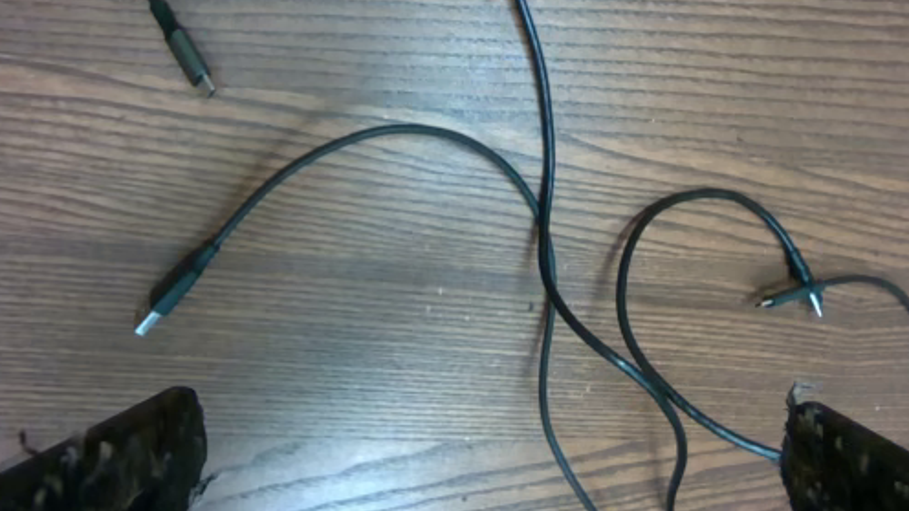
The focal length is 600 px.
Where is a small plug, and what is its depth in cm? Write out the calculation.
Location: (176, 284)
Opposite edges: (148, 312), (216, 245)
Size in pixels = sqrt((216 - 148)^2 + (312 - 245)^2) = 95 px
Real size ≈ 3.9 cm
Distance = focal length * real size / size in pixels = 600 * 3.9 / 95 = 24.6 cm
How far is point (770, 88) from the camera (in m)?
0.321
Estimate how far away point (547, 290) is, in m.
0.306
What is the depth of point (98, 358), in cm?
26.1
